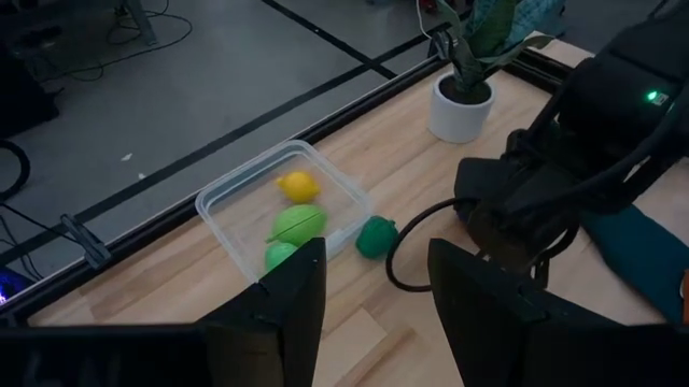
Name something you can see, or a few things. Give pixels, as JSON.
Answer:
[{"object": "clear tupperware", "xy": [286, 210]}]

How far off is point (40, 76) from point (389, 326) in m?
2.852

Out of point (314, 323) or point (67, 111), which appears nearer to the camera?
point (314, 323)

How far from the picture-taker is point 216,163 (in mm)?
1728

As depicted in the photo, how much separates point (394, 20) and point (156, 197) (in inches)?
83.11

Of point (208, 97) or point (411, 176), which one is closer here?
point (411, 176)

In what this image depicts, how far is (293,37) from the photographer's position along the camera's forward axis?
8.221 ft

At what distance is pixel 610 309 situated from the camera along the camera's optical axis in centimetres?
40.8

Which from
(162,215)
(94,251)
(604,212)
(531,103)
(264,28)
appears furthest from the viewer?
(264,28)

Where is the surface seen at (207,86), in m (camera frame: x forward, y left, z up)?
(2.135, 0.859, 0.681)

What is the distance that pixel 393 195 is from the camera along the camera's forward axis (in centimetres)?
51.5

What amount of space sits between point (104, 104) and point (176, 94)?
0.406 meters

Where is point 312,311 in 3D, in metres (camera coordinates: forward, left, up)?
(0.083, 0.008, -0.027)

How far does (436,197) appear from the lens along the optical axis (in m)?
0.511

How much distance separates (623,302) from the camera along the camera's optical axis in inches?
16.24

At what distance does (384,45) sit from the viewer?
2.424m

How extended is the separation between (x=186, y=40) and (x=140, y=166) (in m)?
1.241

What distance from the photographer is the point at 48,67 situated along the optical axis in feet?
7.463
